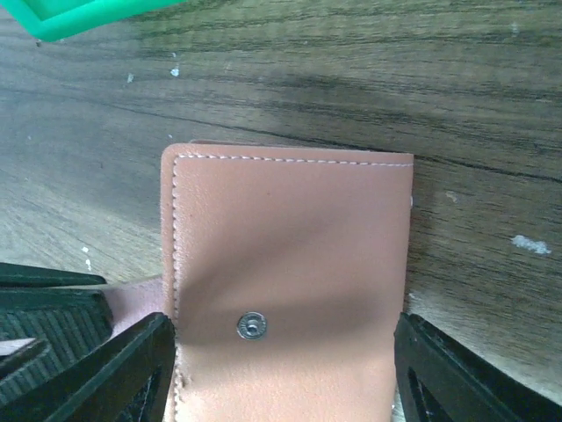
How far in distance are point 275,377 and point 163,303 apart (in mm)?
41

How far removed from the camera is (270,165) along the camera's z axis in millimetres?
96

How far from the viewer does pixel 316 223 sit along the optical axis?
0.324 ft

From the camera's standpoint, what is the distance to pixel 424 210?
0.378 feet

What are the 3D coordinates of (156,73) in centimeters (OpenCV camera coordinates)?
(-6.1, -6.9, 17.0)

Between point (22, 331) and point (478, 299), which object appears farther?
point (478, 299)

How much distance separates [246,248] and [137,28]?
0.143 m

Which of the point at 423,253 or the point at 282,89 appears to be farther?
the point at 282,89

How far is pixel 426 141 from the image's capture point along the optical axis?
11.3 centimetres

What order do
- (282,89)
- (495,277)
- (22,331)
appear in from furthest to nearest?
(282,89) → (495,277) → (22,331)

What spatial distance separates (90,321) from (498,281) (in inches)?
4.73

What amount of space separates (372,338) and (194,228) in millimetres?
65

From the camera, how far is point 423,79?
11.1 cm

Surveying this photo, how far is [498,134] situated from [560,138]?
0.015m

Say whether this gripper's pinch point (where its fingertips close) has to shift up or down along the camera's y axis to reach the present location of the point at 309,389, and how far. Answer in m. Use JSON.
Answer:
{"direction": "down", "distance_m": 0.021}

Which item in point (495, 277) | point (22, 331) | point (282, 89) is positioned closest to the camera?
point (22, 331)

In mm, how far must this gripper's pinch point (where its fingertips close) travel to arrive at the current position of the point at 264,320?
9

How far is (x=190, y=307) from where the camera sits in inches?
3.86

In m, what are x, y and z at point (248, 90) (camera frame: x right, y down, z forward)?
(-0.013, -0.051, 0.144)

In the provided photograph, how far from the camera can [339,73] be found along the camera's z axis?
0.125 m

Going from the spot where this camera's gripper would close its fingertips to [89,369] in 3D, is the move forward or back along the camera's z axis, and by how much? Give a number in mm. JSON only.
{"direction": "back", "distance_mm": 33}

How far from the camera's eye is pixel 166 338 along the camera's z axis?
9.0cm

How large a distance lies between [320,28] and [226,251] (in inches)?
3.53

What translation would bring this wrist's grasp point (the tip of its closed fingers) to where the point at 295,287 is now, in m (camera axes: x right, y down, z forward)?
(0.003, -0.012, 0.006)

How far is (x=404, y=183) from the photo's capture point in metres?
0.103

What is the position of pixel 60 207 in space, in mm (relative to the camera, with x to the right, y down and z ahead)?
(-145, -2, 225)

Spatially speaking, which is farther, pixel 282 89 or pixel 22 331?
pixel 282 89
